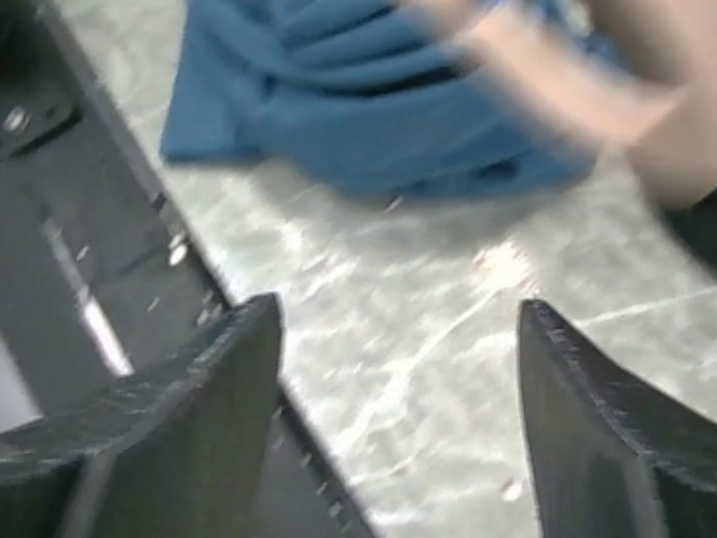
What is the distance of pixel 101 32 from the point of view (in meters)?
0.528

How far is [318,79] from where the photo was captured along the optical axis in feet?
1.194

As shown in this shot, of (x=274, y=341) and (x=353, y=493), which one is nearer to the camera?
(x=274, y=341)

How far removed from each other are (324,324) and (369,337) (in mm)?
28

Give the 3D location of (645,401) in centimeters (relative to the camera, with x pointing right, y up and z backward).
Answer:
(3.5, -1.6, -9.2)

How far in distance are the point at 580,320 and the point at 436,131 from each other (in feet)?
0.488

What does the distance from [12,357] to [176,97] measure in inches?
7.25

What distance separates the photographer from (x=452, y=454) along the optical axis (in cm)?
43.0

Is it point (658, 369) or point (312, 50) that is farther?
point (658, 369)

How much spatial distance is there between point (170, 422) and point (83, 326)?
0.409m

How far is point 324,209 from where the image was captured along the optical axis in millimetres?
474

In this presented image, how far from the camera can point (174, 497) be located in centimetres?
9.2

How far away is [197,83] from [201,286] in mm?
128

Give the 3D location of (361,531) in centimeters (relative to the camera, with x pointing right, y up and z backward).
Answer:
(0.2, -14.1, -42.7)

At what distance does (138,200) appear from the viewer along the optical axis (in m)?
0.491

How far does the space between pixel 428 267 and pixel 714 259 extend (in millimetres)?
163

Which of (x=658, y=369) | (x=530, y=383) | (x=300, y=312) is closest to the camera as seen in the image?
(x=530, y=383)

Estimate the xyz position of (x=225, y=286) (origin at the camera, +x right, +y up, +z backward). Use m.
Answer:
(-0.078, -0.010, -0.472)

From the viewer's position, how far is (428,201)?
46.5 centimetres

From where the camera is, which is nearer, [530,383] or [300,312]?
[530,383]

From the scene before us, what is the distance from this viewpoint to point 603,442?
0.079 metres

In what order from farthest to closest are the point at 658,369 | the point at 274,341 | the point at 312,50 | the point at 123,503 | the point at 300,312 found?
the point at 300,312 > the point at 658,369 > the point at 312,50 > the point at 274,341 > the point at 123,503

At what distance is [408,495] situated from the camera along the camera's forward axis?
429 mm
